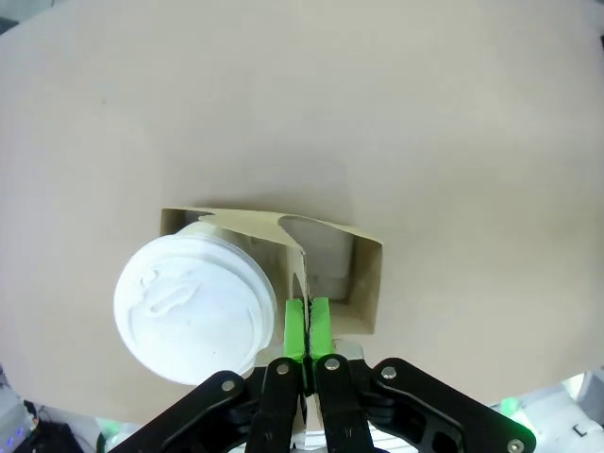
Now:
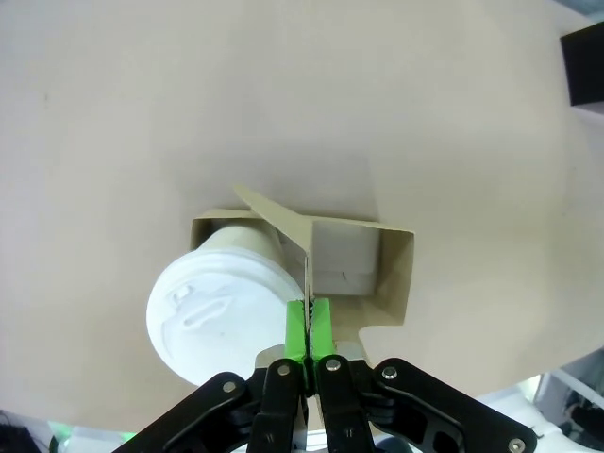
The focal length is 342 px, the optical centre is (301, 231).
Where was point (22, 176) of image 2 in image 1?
[80, 185]
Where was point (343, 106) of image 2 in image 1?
[399, 112]
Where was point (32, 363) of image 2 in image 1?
[89, 367]
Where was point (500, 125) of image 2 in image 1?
[547, 127]
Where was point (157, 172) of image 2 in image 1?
[220, 179]
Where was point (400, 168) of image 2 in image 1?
[456, 171]
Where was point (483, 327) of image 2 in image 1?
[534, 326]
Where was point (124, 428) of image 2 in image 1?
hidden
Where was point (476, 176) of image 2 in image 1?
[526, 178]
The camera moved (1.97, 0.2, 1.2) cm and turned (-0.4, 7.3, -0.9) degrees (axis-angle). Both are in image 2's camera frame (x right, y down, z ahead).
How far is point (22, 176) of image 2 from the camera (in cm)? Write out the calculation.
Match in image 1: (80, 185)
Lens distortion: too large to triangulate
Estimated depth ≈ 30.4 cm
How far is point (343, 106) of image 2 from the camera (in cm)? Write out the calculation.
Match in image 1: (399, 112)
Lens distortion: too large to triangulate
Estimated depth ≈ 34.0 cm
